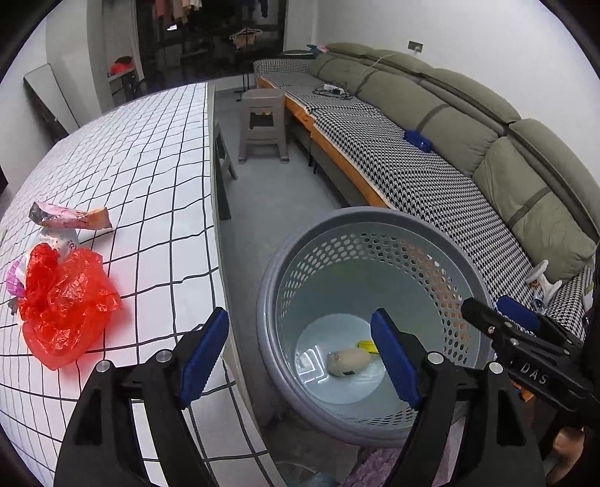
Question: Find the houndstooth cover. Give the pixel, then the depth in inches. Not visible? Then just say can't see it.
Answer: <431, 180>, 32 in

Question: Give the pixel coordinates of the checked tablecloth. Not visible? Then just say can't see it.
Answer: <150, 169>

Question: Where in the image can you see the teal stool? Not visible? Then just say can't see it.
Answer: can't see it

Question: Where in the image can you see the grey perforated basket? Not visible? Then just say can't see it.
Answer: <375, 225>

